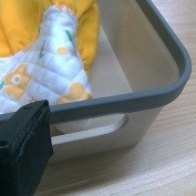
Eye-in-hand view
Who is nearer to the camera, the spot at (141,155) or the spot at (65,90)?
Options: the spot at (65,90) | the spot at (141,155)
the spot at (65,90)
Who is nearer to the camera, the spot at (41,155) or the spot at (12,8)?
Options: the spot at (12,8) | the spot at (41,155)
the spot at (41,155)
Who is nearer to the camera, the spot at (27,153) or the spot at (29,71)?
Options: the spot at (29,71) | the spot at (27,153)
the spot at (27,153)
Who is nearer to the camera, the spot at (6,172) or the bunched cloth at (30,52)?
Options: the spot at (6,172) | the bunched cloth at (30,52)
the spot at (6,172)
